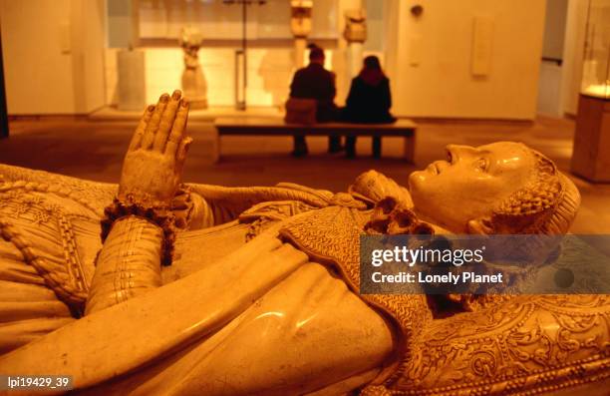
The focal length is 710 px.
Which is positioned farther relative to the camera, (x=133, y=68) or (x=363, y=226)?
(x=133, y=68)

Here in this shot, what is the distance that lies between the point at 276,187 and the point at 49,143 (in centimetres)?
759

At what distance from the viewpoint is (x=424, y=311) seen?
2.26 m

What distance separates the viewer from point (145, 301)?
2.03 metres

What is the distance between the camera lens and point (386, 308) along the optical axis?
6.83ft

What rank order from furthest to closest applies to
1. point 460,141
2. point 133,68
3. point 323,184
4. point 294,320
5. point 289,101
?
point 133,68, point 460,141, point 289,101, point 323,184, point 294,320

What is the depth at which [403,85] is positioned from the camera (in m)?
13.3

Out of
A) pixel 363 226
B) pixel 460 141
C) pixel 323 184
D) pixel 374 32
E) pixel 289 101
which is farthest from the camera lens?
pixel 374 32

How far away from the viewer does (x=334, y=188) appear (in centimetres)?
720

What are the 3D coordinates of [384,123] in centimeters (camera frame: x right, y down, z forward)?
(100, -95, 905)

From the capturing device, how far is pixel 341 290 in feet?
6.91

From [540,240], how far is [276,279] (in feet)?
3.00

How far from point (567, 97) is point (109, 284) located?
14.0 m

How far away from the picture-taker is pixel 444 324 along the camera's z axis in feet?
7.57

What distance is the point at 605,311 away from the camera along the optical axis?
2270 mm

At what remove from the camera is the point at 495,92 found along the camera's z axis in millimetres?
13344

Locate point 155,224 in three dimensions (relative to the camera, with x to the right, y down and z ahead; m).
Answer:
(-0.52, 0.09, 2.50)

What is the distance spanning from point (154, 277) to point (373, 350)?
73 centimetres

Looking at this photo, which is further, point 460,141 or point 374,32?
point 374,32

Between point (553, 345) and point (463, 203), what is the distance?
21.2 inches

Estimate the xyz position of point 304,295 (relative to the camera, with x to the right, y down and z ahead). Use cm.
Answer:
(0, 28, 205)

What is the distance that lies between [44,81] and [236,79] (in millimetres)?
3648

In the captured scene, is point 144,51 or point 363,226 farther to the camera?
point 144,51
